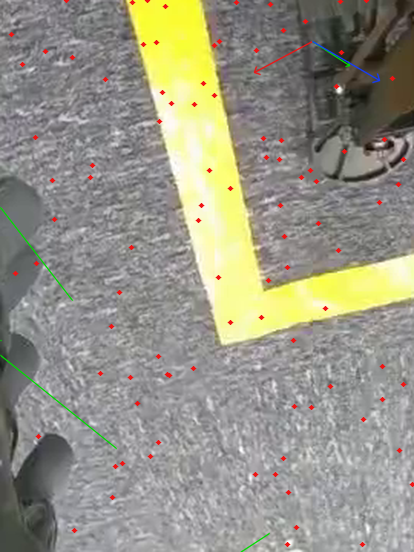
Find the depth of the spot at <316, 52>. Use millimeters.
approximately 504 mm
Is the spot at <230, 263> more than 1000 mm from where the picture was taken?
nope
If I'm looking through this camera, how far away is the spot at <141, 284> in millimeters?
approximately 597 mm
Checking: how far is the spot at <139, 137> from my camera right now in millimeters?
approximately 532 mm
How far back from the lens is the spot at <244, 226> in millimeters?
approximately 575 mm
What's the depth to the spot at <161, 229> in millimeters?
approximately 572 mm
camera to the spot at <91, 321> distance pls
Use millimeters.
approximately 613 mm
